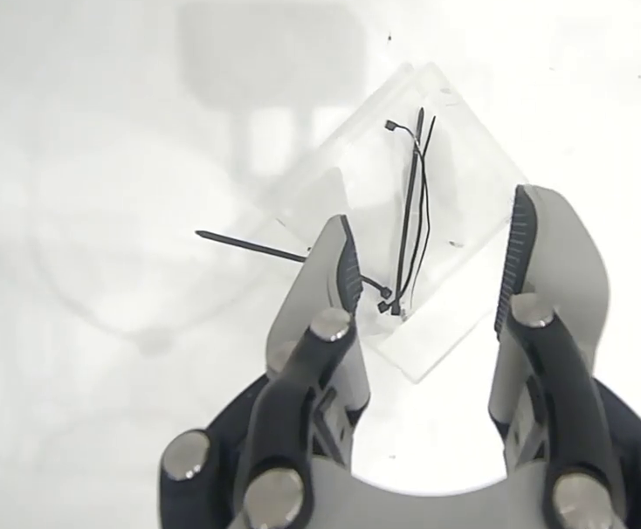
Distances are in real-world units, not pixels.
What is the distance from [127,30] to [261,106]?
56 mm

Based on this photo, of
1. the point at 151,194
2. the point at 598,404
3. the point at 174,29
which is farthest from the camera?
the point at 151,194

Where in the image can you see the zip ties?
(410, 206)

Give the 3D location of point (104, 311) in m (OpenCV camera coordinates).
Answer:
(-0.092, 0.020, 0.209)

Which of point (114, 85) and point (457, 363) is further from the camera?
point (457, 363)

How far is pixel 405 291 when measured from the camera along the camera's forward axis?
208 millimetres

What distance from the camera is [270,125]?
17.9cm

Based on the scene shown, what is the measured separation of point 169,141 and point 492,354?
191mm

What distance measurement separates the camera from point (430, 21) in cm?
16.1

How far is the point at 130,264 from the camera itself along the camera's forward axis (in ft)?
0.659

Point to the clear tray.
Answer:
(462, 145)

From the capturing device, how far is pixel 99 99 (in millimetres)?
176

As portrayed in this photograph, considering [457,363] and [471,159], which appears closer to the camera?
[471,159]

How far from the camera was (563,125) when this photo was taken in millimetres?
177

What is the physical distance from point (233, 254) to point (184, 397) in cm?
7.8

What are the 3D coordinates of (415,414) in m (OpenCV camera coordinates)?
(0.056, 0.084, 0.236)

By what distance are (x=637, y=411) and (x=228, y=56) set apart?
317mm

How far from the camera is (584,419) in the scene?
64mm

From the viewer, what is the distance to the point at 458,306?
0.212 metres
